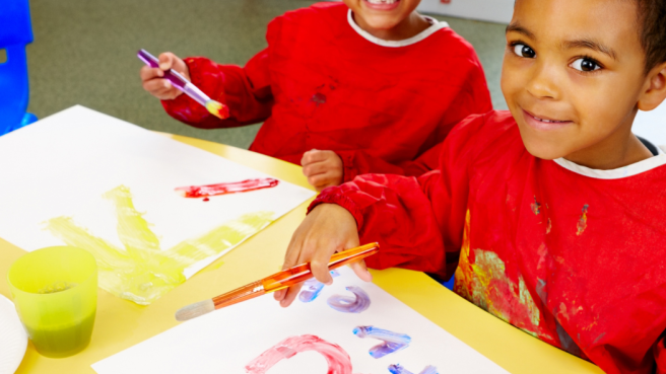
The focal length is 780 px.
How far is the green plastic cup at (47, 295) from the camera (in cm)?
69.8
